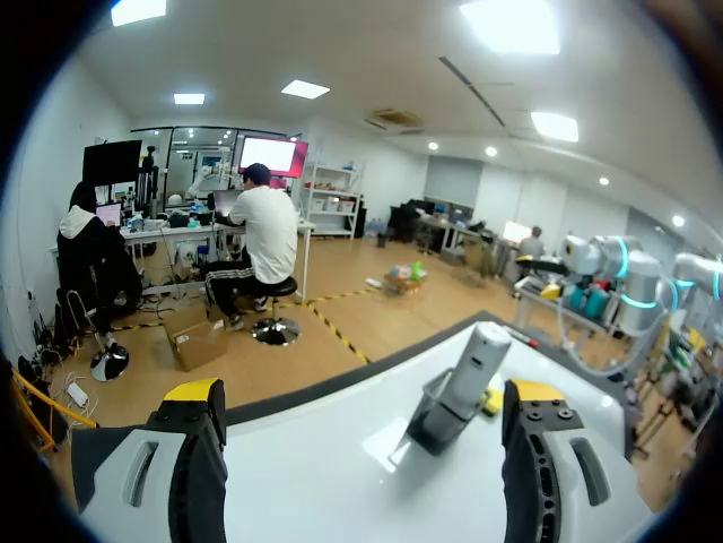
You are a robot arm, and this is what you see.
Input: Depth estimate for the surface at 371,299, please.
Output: 256.3cm
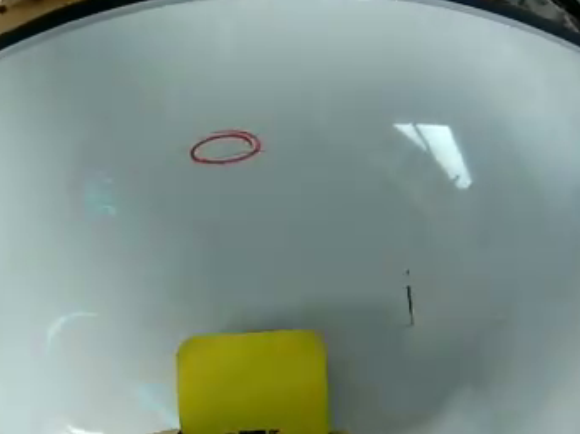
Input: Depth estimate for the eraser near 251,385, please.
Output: 9.3cm
